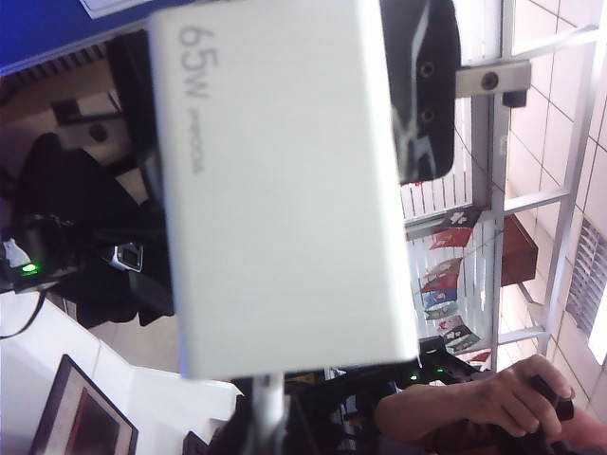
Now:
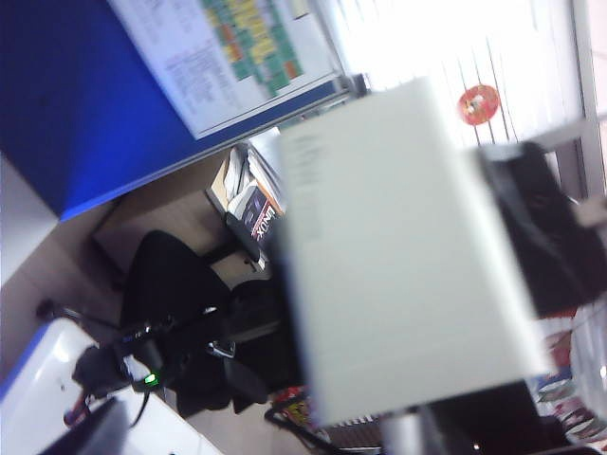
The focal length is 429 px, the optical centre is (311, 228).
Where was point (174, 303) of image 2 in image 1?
[74, 213]
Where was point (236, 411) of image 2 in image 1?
[142, 324]
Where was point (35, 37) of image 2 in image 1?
out of view
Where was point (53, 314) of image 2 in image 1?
out of view
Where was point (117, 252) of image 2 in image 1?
[4, 154]
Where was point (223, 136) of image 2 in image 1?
[126, 18]
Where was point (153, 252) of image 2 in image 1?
[47, 156]
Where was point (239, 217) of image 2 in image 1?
hidden
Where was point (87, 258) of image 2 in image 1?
out of view
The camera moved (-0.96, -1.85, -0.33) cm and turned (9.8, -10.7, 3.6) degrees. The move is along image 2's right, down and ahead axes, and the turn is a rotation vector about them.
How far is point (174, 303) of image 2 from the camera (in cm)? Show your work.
Match in image 1: (74, 213)
Lens distortion: small
Corrected for the turn = (74, 213) rotated by (-9.8, 10.7, -3.6) degrees = (170, 297)
Shift in y = 297 - 303 = -6 px, too small to triangulate
Depth: about 134.1 cm
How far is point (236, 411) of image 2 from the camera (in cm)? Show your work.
Match in image 1: (142, 324)
Lens distortion: small
Corrected for the turn = (142, 324) rotated by (-9.8, 10.7, -3.6) degrees = (231, 406)
Shift in x = 231 - 236 = -5 px, too small to triangulate
Depth: about 152.6 cm
